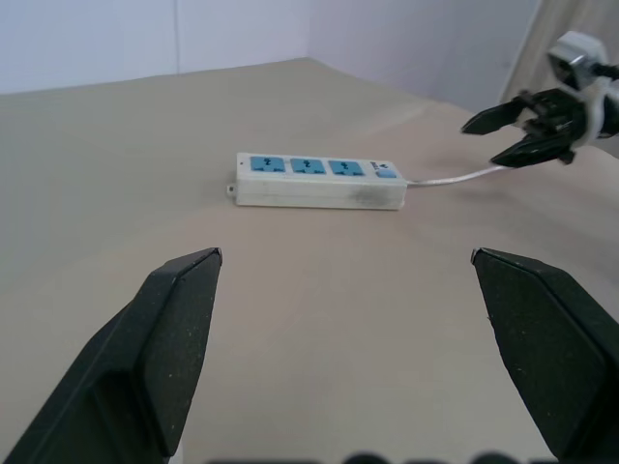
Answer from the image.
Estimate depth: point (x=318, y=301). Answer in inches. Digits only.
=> 12
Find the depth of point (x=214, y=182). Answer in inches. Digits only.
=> 17
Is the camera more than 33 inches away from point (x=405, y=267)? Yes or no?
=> No
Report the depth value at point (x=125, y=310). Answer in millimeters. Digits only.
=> 67
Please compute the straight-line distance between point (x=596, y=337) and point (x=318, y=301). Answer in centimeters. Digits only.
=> 24
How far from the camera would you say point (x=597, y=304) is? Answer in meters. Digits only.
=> 0.07
